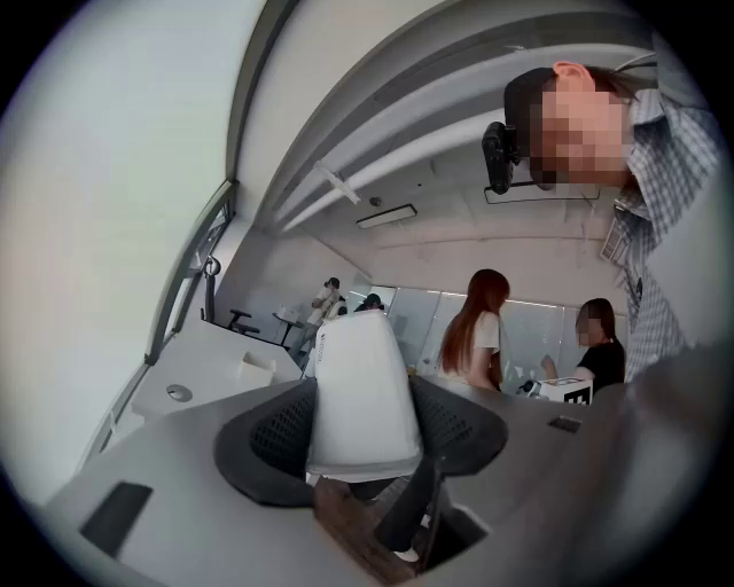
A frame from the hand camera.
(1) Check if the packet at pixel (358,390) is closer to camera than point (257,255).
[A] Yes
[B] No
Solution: A
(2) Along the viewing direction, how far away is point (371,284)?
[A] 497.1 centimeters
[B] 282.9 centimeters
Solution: A
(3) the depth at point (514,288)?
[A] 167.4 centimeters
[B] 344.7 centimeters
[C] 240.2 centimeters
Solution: C
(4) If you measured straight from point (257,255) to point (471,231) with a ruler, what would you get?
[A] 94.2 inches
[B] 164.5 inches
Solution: B
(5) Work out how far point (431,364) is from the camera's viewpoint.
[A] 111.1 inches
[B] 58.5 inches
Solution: A
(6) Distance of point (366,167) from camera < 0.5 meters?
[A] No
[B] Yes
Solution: A
